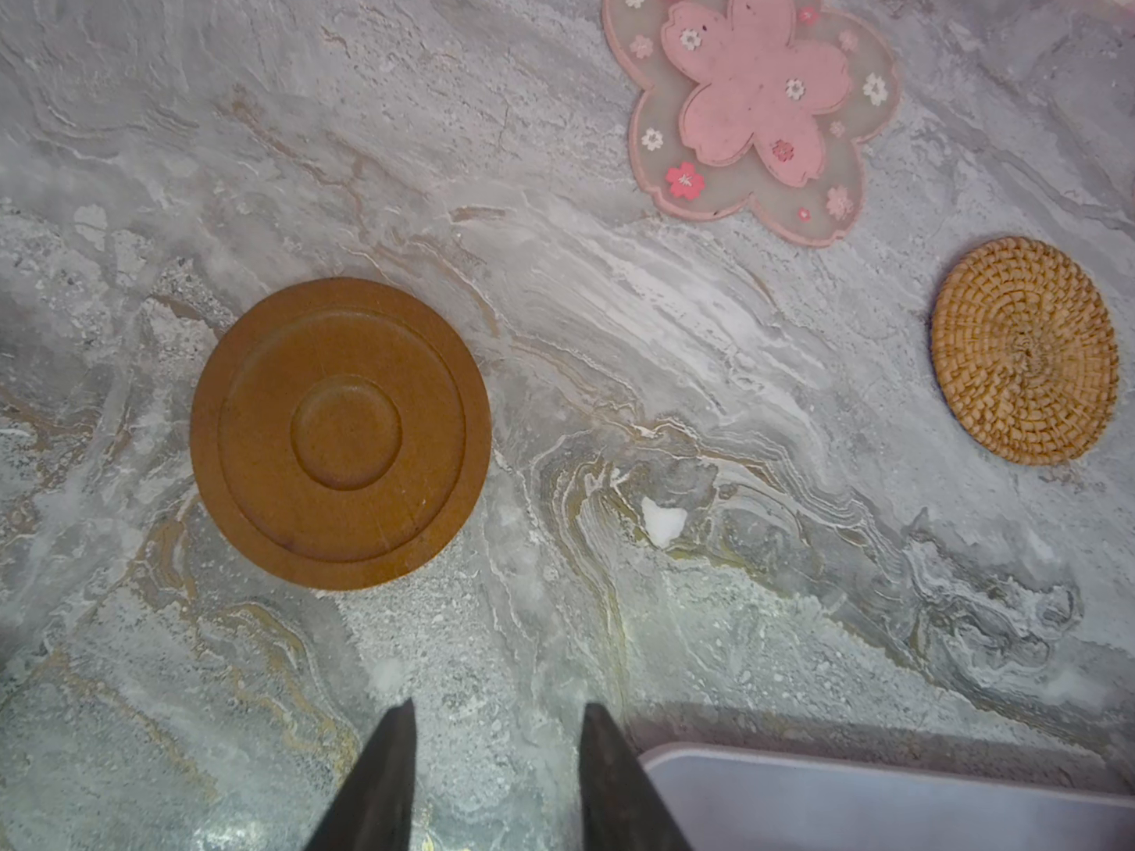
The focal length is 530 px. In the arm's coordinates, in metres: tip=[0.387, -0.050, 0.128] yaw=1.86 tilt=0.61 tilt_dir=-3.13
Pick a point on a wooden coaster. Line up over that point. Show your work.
Wooden coaster: pixel (340, 405)
Going straight down, the gripper lands at: (444, 605)
Gap right in the image ≈ -0.041 m
Gap up in the image ≈ 0.072 m
Image right, in the arm's axes = (cos(yaw), sin(yaw)) = (cos(1.86), sin(1.86)) = (-0.285, 0.958)
Image up, in the arm's axes = (-sin(yaw), cos(yaw)) = (-0.958, -0.285)
Move = gap right × image right + gap up × image up = -0.041 × (-0.285, 0.958) + 0.072 × (-0.958, -0.285) = (-0.057, -0.060) m
Goal = tip + move = (0.387, -0.050) + (-0.057, -0.060) = (0.330, -0.110) m
Distance to move = √((-0.057)² + (-0.060)²) = 0.083 m
Lined up before moving (within 0.02 m)? 0.083 ≥ 0.02, so no
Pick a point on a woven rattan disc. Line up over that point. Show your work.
Woven rattan disc: pixel (1022, 330)
Going straight down, the gripper lands at: (444, 605)
Gap right in the image ≈ 0.285 m
Gap up in the image ≈ 0.114 m
Image right, in the arm's axes = (cos(yaw), sin(yaw)) = (cos(1.86), sin(1.86)) = (-0.285, 0.958)
Image up, in the arm's axes = (-sin(yaw), cos(yaw)) = (-0.958, -0.285)
Move = gap right × image right + gap up × image up = 0.285 × (-0.285, 0.958) + 0.114 × (-0.958, -0.285) = (-0.190, 0.241) m
Goal = tip + move = (0.387, -0.050) + (-0.190, 0.241) = (0.197, 0.191) m
Distance to move = √((-0.190)² + 0.241²) = 0.307 m
Lined up before moving (within 0.02 m)? 0.307 ≥ 0.02, so no
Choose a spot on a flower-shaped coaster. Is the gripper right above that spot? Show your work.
Flower-shaped coaster: pixel (766, 76)
Going straight down, the gripper lands at: (444, 605)
Gap right in the image ≈ 0.153 m
Gap up in the image ≈ 0.227 m
Image right, in the arm's axes = (cos(yaw), sin(yaw)) = (cos(1.86), sin(1.86)) = (-0.285, 0.958)
Image up, in the arm's axes = (-sin(yaw), cos(yaw)) = (-0.958, -0.285)
Move = gap right × image right + gap up × image up = 0.153 × (-0.285, 0.958) + 0.227 × (-0.958, -0.285) = (-0.261, 0.082) m
Goal = tip + move = (0.387, -0.050) + (-0.261, 0.082) = (0.126, 0.032) m
Distance to move = √((-0.261)² + 0.082²) = 0.274 m
Lined up (within 0.02 m)? 0.274 ≥ 0.02, so no
